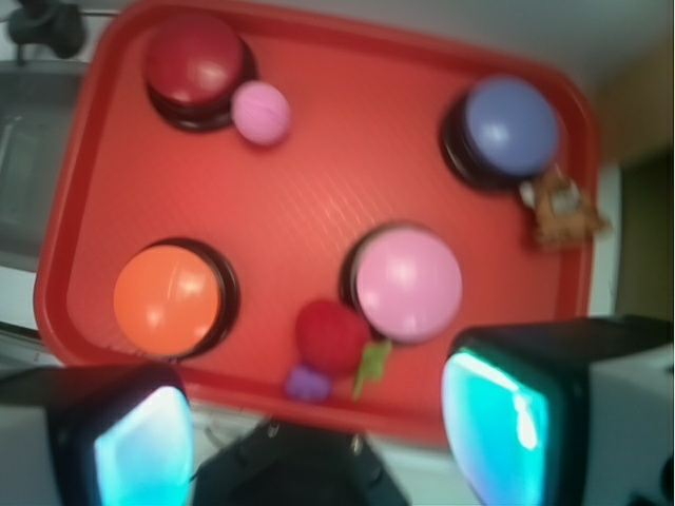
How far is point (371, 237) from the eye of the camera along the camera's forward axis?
0.783ft

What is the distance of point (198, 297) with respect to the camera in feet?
0.737

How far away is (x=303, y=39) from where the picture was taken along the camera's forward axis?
266 mm

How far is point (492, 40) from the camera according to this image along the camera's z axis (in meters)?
0.278

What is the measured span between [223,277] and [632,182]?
0.337 metres

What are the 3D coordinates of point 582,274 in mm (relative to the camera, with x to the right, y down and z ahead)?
(201, 13, 255)

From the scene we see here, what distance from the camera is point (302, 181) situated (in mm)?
262

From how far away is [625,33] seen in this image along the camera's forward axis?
0.233 meters

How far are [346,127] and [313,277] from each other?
0.119 m

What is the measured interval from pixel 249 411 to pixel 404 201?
0.192 m

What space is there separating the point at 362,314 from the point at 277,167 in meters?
0.126

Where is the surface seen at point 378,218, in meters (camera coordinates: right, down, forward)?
(0.043, -0.030, 0.263)

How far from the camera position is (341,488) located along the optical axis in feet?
0.724

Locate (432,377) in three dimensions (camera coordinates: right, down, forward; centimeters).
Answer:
(8.3, 8.9, 25.5)

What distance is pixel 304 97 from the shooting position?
0.267 m

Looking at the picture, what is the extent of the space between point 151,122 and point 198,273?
12.9 cm

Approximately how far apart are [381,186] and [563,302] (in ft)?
0.554

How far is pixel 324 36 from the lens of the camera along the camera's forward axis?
262mm
